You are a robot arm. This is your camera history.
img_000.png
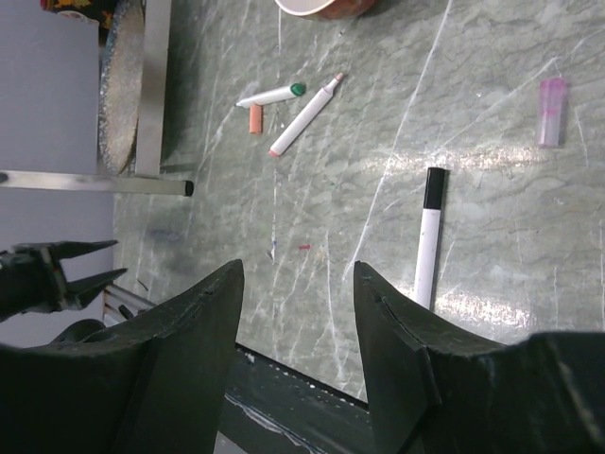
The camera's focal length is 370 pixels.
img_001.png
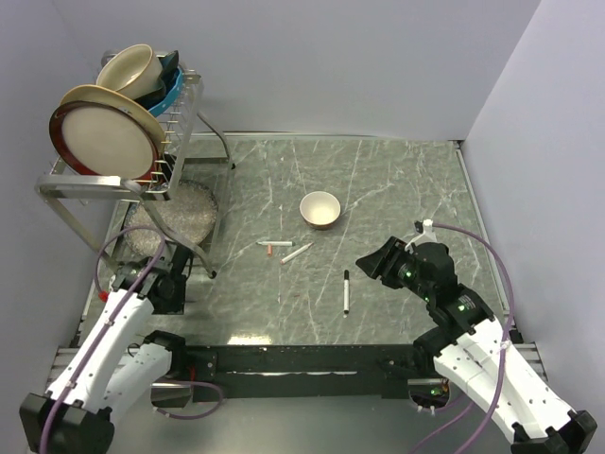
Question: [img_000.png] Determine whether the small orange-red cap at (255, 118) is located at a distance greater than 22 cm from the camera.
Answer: Yes

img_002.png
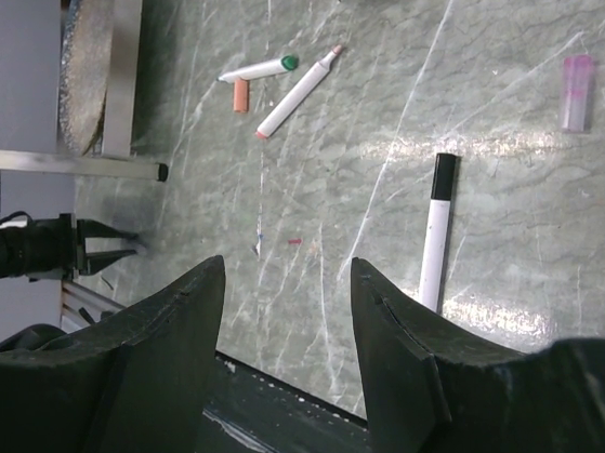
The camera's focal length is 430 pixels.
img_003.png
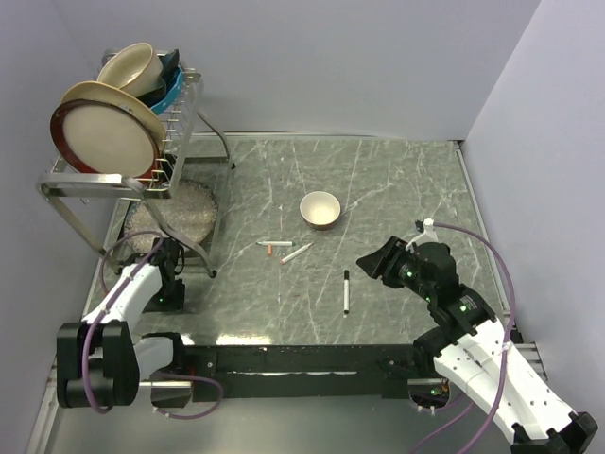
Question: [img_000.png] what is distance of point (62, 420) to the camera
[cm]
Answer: Approx. 4.8 cm

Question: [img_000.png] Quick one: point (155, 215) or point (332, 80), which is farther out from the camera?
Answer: Point (155, 215)

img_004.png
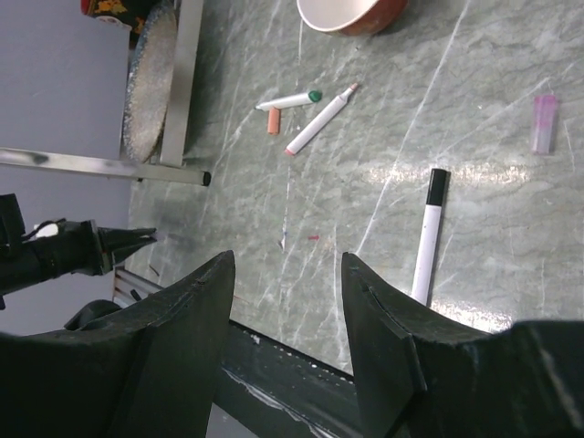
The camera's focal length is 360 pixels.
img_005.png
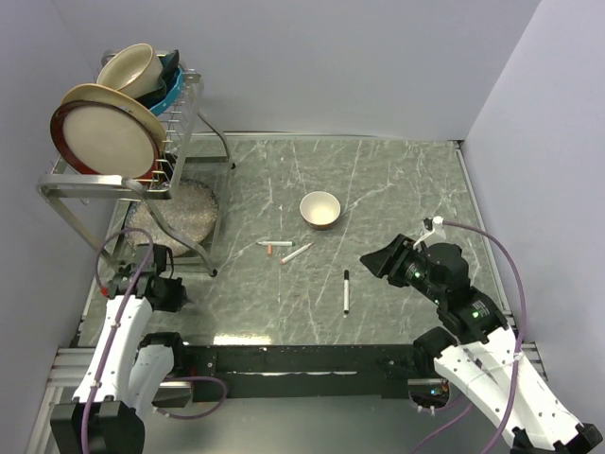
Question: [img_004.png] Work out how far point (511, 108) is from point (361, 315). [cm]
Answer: Approx. 24.1 cm

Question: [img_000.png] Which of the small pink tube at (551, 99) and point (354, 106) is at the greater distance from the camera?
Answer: Point (354, 106)

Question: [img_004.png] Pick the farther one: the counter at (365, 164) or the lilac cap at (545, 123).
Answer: The counter

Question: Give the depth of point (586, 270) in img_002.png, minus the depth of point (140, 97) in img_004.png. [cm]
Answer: -44.2 cm

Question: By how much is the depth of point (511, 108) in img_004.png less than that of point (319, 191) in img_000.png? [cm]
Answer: 9.4 cm

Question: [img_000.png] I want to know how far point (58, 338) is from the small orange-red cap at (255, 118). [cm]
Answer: Approx. 38.7 cm

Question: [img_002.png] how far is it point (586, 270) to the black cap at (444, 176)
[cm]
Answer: Approx. 9.4 cm

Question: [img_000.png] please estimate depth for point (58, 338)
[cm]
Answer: Approx. 48.3 cm

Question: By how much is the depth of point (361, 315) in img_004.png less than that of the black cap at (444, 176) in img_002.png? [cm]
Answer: 17.3 cm

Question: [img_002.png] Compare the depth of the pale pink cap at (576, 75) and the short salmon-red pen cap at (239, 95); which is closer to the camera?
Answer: The pale pink cap

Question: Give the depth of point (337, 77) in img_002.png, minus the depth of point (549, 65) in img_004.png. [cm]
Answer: 9.3 cm

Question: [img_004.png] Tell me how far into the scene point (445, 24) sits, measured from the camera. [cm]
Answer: Approx. 30.2 cm

